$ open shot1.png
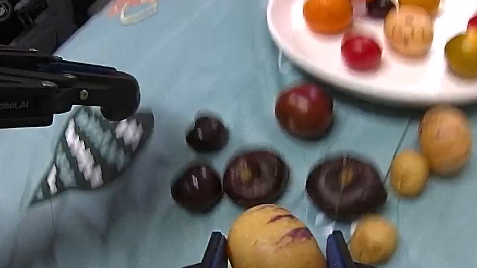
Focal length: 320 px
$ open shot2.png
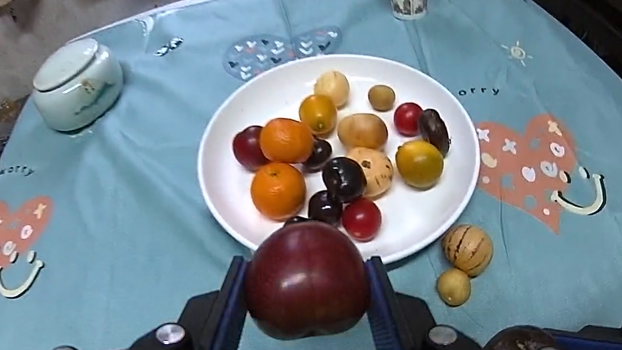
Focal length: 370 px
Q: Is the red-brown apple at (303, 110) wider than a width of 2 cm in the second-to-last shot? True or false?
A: True.
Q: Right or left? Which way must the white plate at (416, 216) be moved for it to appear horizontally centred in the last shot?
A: Left.
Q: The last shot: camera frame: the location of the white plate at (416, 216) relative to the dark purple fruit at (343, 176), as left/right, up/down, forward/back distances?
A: Right 6.5 cm, down 3.4 cm, forward 2.5 cm.
